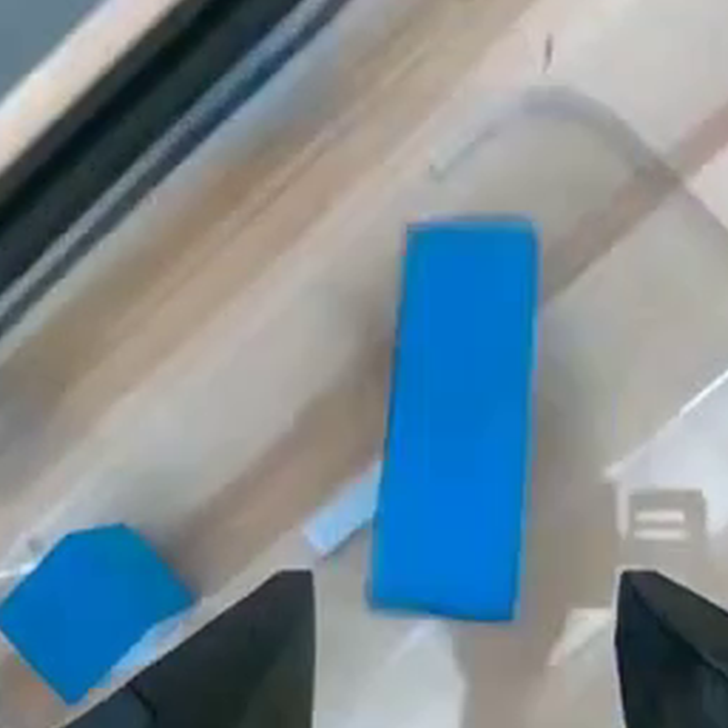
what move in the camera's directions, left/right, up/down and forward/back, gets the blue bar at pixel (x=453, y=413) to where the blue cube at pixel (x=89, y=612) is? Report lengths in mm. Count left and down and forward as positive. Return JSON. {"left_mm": 85, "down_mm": 47, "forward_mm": 9}
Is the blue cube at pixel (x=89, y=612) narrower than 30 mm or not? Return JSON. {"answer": false}
